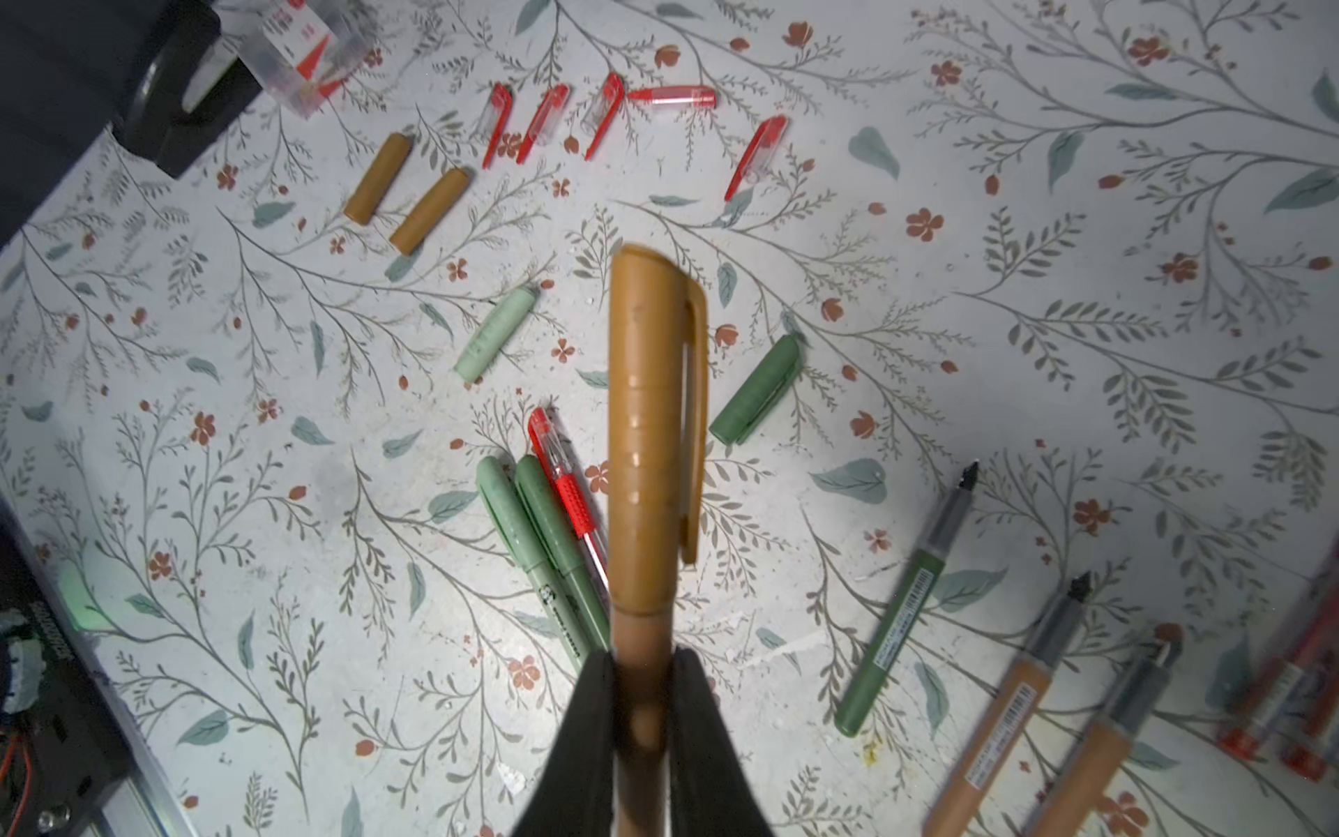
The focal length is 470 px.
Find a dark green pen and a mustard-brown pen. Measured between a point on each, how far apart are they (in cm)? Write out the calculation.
Dark green pen: at (927, 559), depth: about 19.9 cm
Mustard-brown pen: at (1025, 687), depth: about 18.6 cm
Offset across the image: about 5.3 cm
Depth offset = 19.9 - 18.6 = 1.3 cm
Straight-line distance = sqrt(offset across the image^2 + depth offset^2) = sqrt(5.3^2 + 1.3^2) = 5.5 cm
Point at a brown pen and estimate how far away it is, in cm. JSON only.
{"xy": [1099, 757], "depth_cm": 17.9}
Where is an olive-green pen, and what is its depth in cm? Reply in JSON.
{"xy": [532, 483], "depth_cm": 23.3}
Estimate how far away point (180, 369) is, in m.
0.30
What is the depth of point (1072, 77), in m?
0.23
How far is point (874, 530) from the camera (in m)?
0.21
